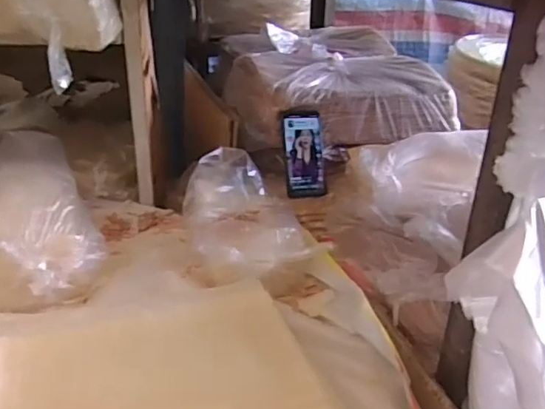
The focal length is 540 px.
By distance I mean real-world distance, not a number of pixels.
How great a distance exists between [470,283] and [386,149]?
1.804ft

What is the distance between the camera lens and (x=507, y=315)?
0.41m

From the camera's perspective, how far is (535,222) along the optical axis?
1.412 ft

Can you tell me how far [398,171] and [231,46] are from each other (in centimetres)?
72.9

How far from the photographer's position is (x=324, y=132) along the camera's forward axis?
3.448 ft

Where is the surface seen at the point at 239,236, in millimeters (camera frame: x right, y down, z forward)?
(-46, 45, 758)

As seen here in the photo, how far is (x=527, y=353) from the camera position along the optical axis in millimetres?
406

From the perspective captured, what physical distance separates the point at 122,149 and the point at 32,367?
60.7cm

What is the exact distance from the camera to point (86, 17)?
2.571 feet

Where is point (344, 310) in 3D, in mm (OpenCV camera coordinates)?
(101, 147, 747)

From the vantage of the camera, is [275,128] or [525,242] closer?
[525,242]

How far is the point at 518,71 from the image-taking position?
44.1cm

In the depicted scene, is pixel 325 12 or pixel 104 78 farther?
pixel 325 12

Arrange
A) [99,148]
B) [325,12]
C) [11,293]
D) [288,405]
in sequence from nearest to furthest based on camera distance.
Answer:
[288,405] → [11,293] → [99,148] → [325,12]

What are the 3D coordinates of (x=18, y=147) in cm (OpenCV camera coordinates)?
(-39.8, -8.9, 86.1)

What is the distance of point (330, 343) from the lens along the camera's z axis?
0.67 meters

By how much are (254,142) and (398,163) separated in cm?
28.5

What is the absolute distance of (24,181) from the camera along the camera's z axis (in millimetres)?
781

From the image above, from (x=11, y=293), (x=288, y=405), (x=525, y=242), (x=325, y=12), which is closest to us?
(x=525, y=242)

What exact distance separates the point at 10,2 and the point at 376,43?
997 mm

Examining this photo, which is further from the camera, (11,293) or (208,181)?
(208,181)

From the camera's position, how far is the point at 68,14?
2.527ft

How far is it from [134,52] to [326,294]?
1.659ft
